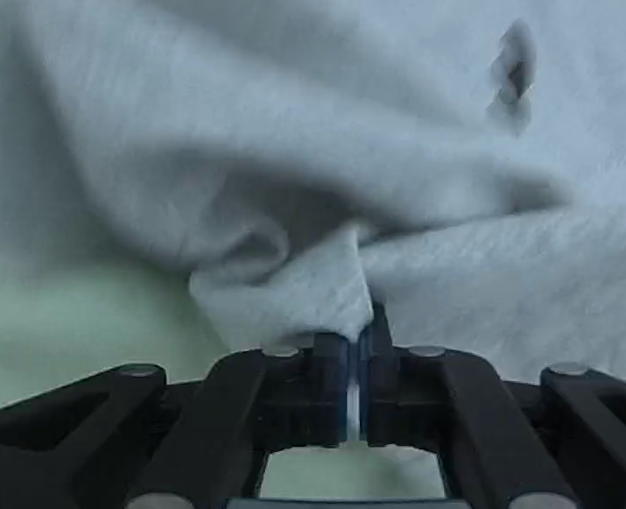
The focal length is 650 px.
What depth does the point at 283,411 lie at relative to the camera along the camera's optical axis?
0.100 meters

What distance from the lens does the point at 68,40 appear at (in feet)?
0.502

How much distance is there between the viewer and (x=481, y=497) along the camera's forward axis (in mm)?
70

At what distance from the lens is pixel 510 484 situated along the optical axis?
0.224 ft

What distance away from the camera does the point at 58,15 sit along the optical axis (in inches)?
6.03

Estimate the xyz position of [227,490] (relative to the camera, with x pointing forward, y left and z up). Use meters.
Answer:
(0.072, 0.010, -0.027)

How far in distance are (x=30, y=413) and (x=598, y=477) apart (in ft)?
0.254

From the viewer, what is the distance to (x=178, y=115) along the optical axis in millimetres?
157

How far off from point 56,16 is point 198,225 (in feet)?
0.220

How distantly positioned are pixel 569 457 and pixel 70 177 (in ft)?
0.472

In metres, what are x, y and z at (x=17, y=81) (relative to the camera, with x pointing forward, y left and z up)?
(0.167, 0.084, 0.047)

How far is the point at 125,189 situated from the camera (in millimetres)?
165

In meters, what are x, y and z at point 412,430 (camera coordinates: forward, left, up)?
(0.105, -0.016, -0.029)

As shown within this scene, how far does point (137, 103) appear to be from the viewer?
0.155 m

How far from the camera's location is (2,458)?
7.1 cm
